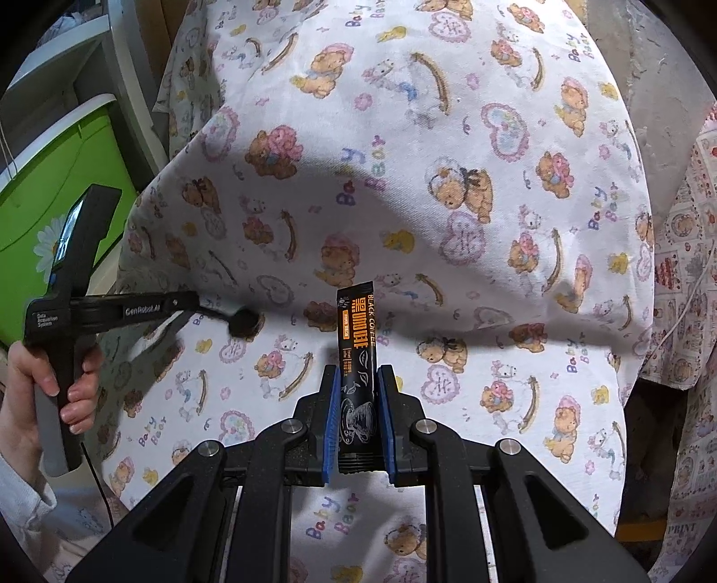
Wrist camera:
* **distance between the surface at 290,426 and the surface at 258,448 (m):** 0.013
* **larger camera distance the surface at 205,224 or the surface at 290,426:** surface at 205,224
* **the surface at 348,282 to the surface at 205,224 dist (m):** 0.118
* **less depth (the surface at 348,282 vs the surface at 534,196):** surface at 534,196
* **measured depth of the surface at 282,176 (m):** 0.131
